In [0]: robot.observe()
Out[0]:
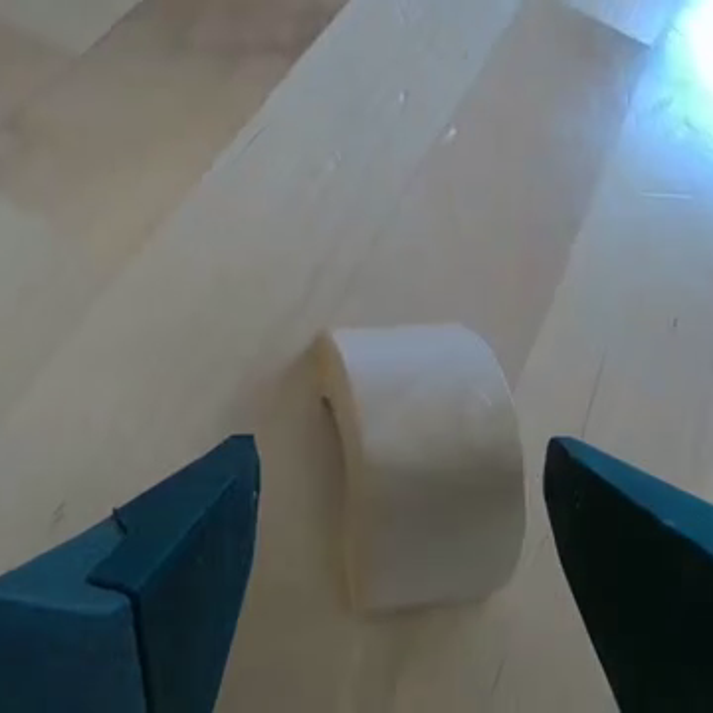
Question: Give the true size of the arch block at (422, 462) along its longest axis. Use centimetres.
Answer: 5.9

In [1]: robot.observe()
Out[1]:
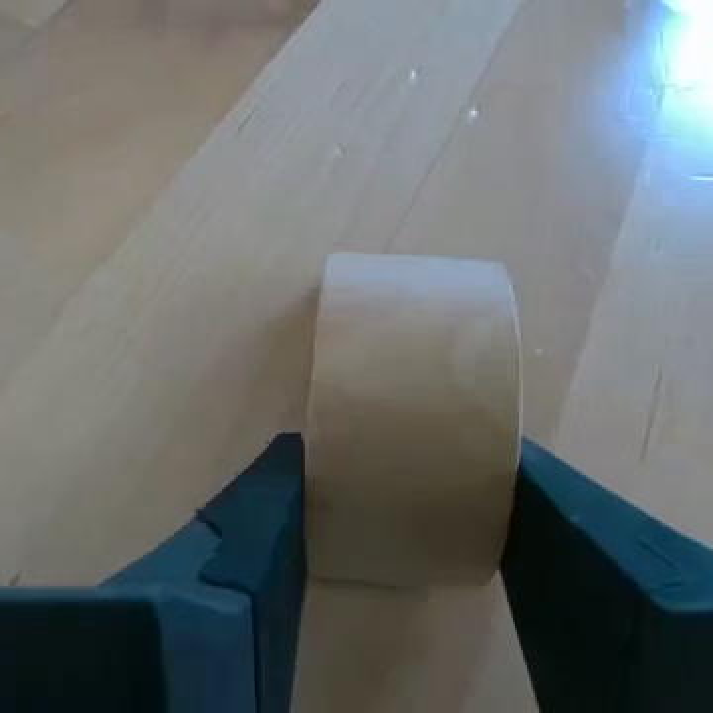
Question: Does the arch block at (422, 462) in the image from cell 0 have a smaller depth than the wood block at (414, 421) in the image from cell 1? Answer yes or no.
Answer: No.

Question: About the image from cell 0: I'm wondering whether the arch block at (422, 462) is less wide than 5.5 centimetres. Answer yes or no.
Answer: Yes.

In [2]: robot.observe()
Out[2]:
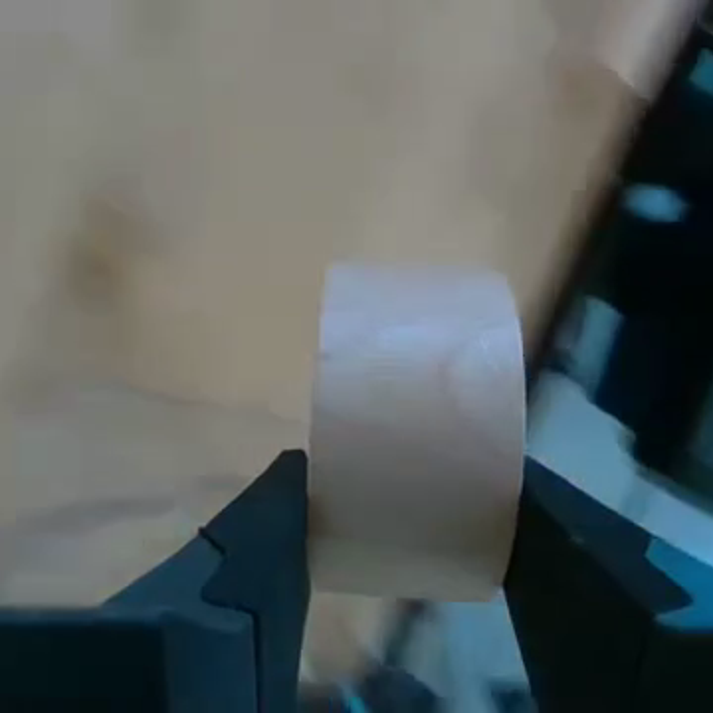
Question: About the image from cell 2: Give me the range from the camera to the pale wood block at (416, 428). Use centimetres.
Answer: 9.1

